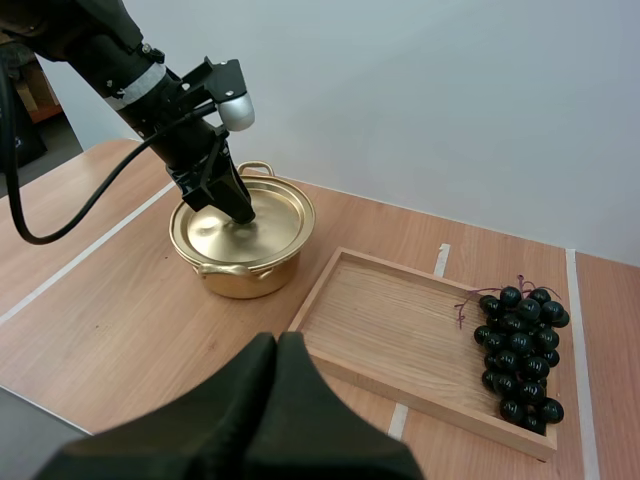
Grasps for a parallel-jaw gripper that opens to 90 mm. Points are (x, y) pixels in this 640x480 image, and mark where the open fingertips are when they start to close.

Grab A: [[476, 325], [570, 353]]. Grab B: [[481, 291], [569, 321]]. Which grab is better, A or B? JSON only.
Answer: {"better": "A", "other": "off_balance"}

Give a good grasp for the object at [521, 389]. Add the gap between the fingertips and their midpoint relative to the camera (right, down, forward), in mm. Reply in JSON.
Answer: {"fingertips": [[468, 338], [564, 373]], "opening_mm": 90, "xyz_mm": [188, 109, 376]}

